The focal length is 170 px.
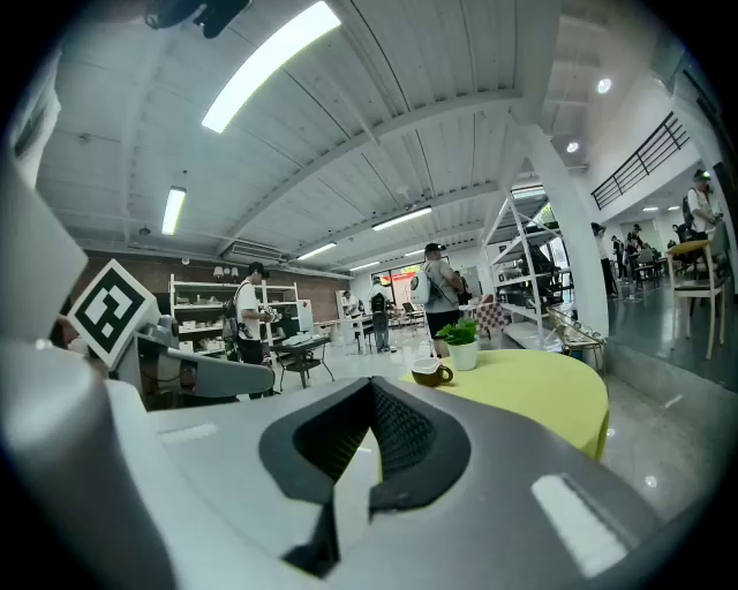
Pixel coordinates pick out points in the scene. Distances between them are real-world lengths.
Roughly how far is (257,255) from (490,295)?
480.0 cm

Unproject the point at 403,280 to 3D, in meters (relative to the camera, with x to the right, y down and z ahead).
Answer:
(0.887, -0.321, 4.777)

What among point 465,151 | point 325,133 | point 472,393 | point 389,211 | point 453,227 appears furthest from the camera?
point 453,227

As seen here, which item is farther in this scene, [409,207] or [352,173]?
[409,207]

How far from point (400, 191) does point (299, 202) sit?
1580 mm

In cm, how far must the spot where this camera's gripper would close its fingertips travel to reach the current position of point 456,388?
43.2

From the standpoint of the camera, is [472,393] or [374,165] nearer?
[472,393]

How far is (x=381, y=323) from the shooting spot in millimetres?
3473

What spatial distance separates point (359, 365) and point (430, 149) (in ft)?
10.941

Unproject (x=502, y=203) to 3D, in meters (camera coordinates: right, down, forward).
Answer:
(2.403, -1.631, 2.537)

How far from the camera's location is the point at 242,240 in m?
3.131

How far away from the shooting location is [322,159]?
66.28 inches

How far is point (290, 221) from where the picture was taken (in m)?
2.972

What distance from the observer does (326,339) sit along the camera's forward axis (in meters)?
2.237

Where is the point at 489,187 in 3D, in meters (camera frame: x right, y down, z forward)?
(2.041, -1.813, 2.387)

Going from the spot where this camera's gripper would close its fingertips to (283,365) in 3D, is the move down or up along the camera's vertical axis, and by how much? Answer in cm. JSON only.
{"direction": "down", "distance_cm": 92.5}

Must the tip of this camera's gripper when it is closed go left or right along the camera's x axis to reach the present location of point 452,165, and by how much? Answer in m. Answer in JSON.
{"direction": "right", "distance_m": 1.184}

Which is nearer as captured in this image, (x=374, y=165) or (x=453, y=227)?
(x=374, y=165)

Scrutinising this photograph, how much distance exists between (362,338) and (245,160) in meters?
3.457

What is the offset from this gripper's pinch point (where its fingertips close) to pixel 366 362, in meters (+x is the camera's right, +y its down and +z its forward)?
(-0.082, 1.183, 2.809)

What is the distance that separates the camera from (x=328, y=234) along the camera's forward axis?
380.2 centimetres

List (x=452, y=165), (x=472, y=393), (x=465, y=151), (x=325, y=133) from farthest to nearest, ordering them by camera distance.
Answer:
(x=452, y=165), (x=465, y=151), (x=325, y=133), (x=472, y=393)

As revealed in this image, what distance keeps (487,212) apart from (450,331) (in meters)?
4.171

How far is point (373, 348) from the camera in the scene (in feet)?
12.525

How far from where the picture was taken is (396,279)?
4824 millimetres

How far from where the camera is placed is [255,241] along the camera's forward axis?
336.9 centimetres

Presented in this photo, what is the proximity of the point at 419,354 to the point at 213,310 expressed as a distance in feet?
13.336
